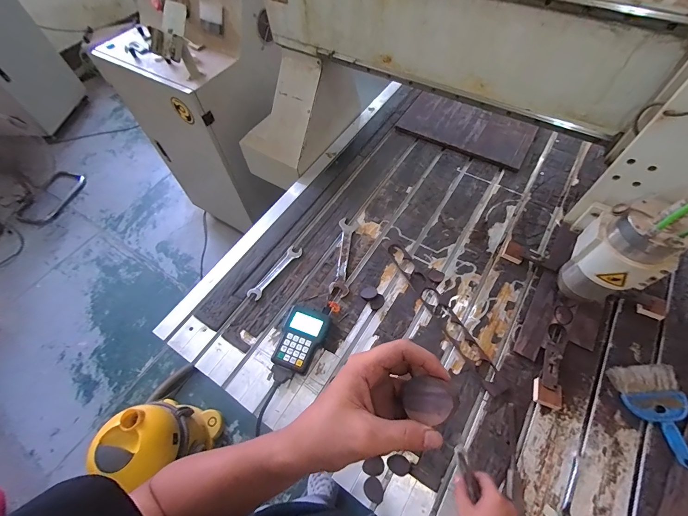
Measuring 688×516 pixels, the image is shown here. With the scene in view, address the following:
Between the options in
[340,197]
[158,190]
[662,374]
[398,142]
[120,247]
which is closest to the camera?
[662,374]

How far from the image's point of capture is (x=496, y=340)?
760 mm

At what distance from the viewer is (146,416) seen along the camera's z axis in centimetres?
106.6

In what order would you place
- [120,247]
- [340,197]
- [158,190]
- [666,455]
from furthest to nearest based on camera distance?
[158,190] > [120,247] > [340,197] > [666,455]

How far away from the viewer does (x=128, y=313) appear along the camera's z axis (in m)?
1.656

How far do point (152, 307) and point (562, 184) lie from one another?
1.912m

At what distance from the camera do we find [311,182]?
105.2 centimetres

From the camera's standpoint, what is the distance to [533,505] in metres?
0.596

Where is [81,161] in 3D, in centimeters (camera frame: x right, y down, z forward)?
(-178.9, -65.4, 215.2)

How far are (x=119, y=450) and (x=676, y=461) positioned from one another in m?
1.428

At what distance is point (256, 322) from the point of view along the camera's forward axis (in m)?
0.809

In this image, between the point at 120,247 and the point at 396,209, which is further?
the point at 120,247

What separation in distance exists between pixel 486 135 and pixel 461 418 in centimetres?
92.1

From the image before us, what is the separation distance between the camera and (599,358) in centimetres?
72.5

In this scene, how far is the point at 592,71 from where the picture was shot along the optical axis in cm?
57.3

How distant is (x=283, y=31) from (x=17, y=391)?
1.883 meters

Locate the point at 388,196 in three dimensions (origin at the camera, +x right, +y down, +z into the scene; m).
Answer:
(0.140, -0.195, 0.998)

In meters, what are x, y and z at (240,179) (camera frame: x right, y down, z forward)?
(-0.409, -0.309, 1.254)

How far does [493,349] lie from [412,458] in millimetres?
305

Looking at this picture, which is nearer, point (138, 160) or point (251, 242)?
point (251, 242)

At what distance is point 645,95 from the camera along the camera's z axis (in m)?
0.551

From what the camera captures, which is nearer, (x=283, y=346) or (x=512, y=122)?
(x=283, y=346)

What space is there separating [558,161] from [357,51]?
2.462 ft
